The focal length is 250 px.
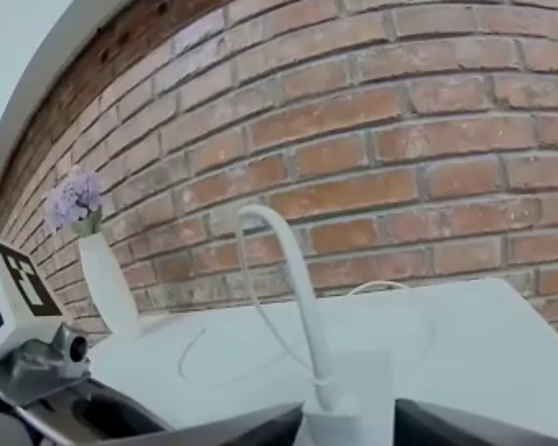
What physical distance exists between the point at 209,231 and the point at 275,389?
32.7cm

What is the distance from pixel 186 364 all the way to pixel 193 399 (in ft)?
0.283

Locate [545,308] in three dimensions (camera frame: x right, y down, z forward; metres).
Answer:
(0.439, 0.123, 0.244)

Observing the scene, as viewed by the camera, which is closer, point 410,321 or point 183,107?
point 410,321

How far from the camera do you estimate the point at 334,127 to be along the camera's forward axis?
36.1 centimetres

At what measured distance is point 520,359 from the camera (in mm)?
124

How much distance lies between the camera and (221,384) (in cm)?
25.0

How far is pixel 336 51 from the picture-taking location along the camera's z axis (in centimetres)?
34.6

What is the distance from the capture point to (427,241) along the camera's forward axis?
1.066 ft

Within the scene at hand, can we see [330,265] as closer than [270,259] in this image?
Yes

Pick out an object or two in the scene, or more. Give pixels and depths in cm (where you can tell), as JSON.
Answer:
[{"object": "white charger", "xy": [346, 435], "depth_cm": 6.8}, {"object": "thin white cable", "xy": [305, 310]}, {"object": "white vase", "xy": [106, 283]}]

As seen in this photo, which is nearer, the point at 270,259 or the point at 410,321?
the point at 410,321

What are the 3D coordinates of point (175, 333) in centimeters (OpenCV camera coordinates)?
(-20.2, 19.3, 44.1)

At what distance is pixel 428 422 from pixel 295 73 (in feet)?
1.435

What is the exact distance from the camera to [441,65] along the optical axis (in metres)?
0.287

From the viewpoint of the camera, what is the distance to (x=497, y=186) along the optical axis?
0.272 metres

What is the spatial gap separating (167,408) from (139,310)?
46.1cm

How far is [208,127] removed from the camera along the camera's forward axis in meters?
0.450
